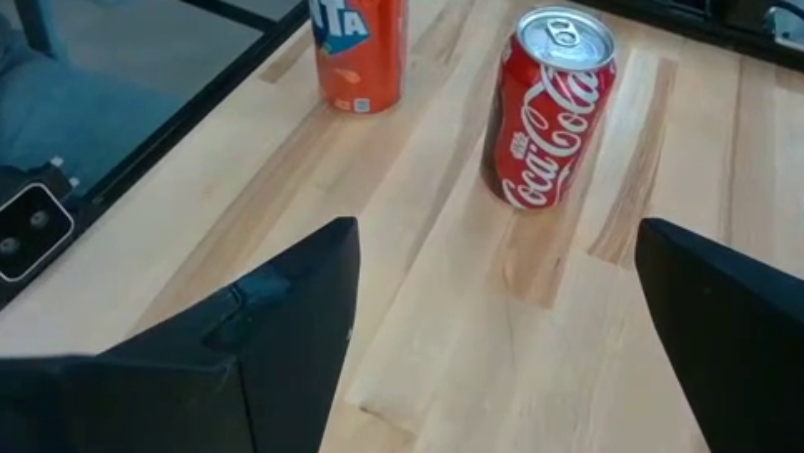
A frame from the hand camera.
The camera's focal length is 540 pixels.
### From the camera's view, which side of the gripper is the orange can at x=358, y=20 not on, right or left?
right

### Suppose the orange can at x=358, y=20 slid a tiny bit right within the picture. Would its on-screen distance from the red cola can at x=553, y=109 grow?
no

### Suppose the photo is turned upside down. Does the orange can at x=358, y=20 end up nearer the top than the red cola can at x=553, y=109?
no

